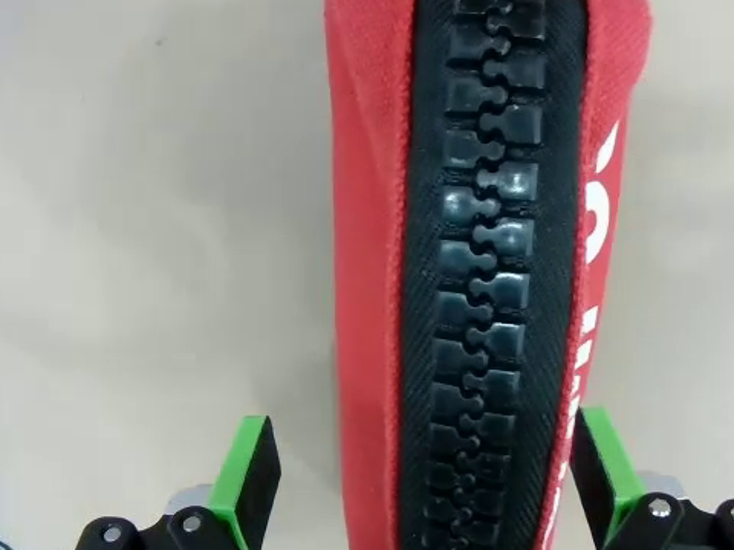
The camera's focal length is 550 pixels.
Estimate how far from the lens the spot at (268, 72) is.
Approximately 17.1 cm.
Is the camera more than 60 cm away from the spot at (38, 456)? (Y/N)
N.
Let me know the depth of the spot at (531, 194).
Approximately 7.5 cm.
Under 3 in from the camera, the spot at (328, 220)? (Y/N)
N.
